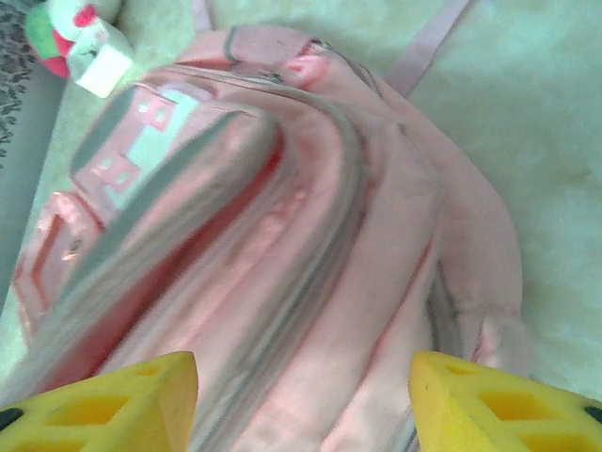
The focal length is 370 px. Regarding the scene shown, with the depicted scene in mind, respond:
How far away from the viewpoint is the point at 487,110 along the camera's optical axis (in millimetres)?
242

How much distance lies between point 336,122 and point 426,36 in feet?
0.52

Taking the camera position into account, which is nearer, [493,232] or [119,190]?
[493,232]

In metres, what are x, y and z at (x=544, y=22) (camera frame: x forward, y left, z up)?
(0.236, -0.156, 0.134)

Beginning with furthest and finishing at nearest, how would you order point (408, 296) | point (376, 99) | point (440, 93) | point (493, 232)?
point (440, 93) > point (376, 99) > point (493, 232) > point (408, 296)

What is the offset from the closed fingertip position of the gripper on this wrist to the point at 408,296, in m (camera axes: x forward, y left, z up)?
(0.061, -0.044, 0.008)

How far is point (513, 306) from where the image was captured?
0.17 m

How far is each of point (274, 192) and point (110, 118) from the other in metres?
0.26

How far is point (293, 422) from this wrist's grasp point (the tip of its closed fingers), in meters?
0.06

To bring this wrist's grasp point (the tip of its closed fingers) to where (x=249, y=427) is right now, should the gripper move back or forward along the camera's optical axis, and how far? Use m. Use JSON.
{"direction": "forward", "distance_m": 0.048}

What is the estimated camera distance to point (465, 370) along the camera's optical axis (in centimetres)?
7.9

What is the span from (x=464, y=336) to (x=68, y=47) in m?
0.69

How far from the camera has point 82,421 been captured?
0.226 ft

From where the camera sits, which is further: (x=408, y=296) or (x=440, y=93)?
(x=440, y=93)

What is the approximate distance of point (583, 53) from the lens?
22.0cm

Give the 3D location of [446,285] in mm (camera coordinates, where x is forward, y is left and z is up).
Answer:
(170, -67, -26)

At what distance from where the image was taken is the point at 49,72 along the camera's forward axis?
2.204ft

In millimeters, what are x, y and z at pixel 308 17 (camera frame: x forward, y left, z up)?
(351, -7, 203)

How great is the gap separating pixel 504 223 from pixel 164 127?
0.24 metres

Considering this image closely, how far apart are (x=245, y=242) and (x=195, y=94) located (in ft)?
0.54

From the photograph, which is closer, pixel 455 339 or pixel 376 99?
pixel 455 339

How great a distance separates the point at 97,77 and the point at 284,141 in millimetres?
473

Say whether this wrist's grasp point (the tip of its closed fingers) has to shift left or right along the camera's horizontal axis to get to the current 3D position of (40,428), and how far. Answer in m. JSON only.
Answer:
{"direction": "left", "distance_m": 0.042}

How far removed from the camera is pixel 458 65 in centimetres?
26.0

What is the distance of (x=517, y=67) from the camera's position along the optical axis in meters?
0.24

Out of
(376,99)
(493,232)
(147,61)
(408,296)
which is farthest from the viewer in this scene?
(147,61)

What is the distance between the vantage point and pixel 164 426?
0.238 feet
